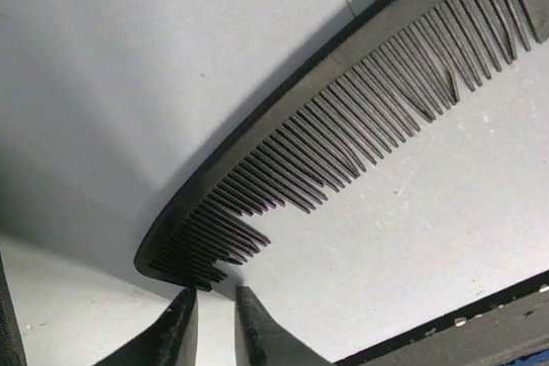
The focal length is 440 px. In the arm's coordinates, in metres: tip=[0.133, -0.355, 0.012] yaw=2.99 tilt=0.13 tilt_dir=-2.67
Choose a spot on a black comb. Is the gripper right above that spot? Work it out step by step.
Black comb: at (373, 86)
Spot straight below the gripper: (212, 294)
Gap right in the picture ≈ 0.037 m
Gap up in the picture ≈ 0.074 m
Picture right, in the arm's axes = (cos(yaw), sin(yaw)) = (cos(2.99), sin(2.99)) = (-0.989, 0.151)
Picture up, in the arm's axes = (-sin(yaw), cos(yaw)) = (-0.151, -0.989)
Move = gap right × picture right + gap up × picture up = 0.037 × (-0.989, 0.151) + 0.074 × (-0.151, -0.989) = (-0.048, -0.068) m
Goal = tip + move = (0.133, -0.355) + (-0.048, -0.068) = (0.085, -0.423) m
Distance to move = √((-0.048)² + (-0.068)²) = 0.083 m
Lined up (within 0.02 m)? 0.083 ≥ 0.02, so no
